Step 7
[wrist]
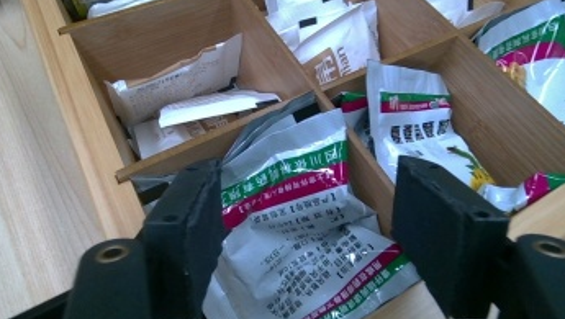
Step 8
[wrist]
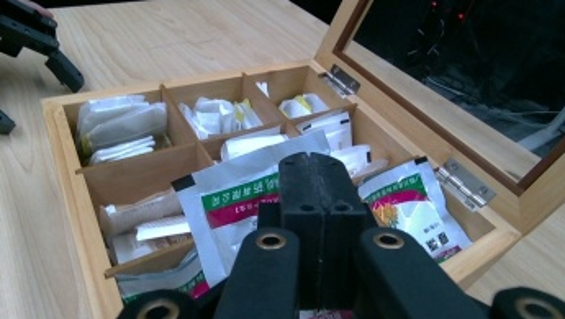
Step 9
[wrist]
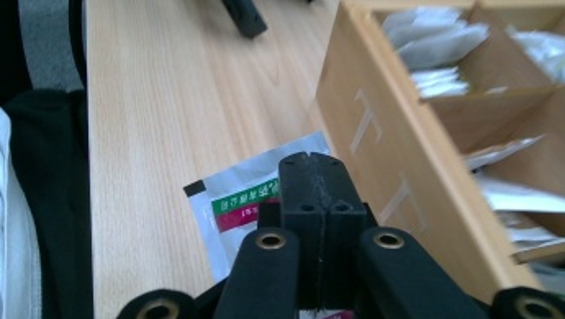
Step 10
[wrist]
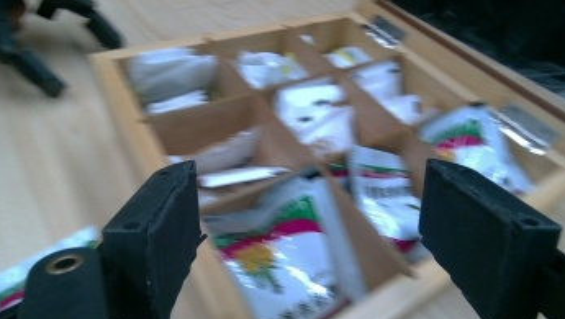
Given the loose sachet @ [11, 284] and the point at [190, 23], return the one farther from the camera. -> the point at [190, 23]
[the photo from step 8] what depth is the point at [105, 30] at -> 47.2 centimeters
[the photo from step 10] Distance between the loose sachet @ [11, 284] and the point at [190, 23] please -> 33.1 centimeters
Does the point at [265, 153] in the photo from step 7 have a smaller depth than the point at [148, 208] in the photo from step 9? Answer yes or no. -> yes
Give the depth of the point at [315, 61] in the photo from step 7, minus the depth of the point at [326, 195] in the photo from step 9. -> 7.0 centimeters
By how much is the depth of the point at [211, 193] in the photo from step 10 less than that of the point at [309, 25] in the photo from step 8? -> 38.6 centimeters
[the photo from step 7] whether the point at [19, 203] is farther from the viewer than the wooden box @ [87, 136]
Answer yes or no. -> yes
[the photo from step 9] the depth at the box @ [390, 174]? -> 16.4 centimeters
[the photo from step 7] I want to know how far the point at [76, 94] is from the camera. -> 11.9 centimeters
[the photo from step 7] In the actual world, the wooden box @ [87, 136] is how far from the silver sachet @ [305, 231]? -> 7.6 centimeters
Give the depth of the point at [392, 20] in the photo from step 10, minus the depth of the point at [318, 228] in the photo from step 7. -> 18.9 centimeters
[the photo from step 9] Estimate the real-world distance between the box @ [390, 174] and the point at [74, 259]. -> 18.0 centimeters
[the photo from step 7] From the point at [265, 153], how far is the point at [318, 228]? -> 3.0 centimeters
